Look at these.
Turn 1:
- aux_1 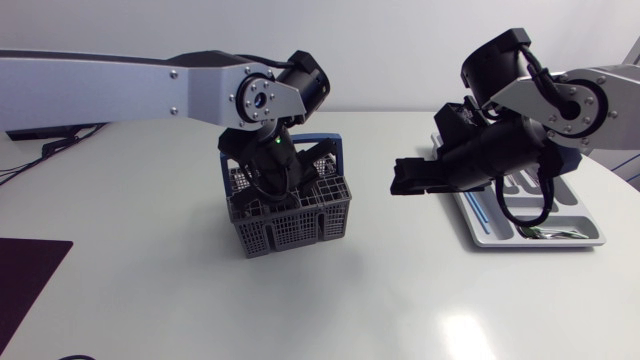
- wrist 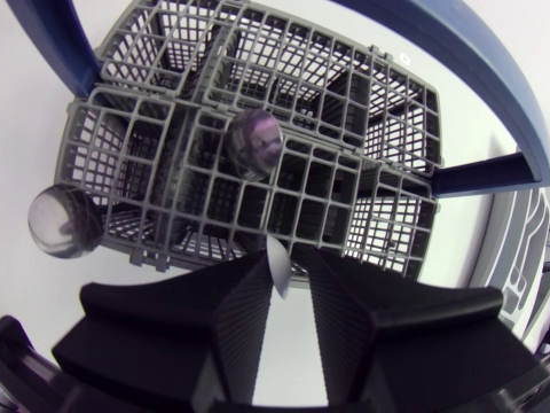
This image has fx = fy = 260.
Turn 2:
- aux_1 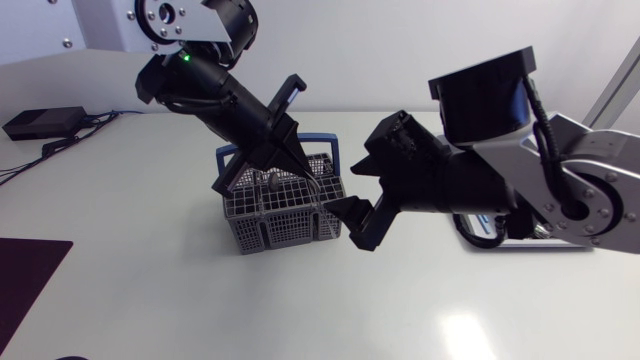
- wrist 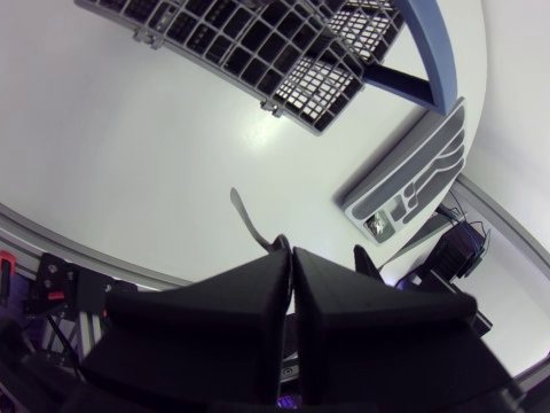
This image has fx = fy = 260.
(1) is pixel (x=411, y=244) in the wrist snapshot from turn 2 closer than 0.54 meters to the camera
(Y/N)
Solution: N
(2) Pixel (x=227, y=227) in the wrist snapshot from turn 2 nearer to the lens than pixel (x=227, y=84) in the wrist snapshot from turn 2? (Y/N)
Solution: N
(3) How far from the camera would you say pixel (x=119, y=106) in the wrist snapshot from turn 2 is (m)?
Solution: 0.223
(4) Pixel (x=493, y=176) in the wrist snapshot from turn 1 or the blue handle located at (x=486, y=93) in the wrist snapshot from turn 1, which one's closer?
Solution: blue handle located at (x=486, y=93) in the wrist snapshot from turn 1
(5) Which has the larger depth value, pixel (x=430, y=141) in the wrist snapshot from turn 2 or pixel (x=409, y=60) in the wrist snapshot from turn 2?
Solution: pixel (x=430, y=141) in the wrist snapshot from turn 2
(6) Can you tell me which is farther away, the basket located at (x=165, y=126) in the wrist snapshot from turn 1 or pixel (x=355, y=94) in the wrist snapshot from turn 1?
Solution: pixel (x=355, y=94) in the wrist snapshot from turn 1
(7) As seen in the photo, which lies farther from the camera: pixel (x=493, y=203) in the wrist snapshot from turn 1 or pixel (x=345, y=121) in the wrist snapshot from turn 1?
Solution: pixel (x=493, y=203) in the wrist snapshot from turn 1
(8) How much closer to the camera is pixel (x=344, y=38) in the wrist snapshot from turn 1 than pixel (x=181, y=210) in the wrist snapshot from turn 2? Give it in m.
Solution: 0.218
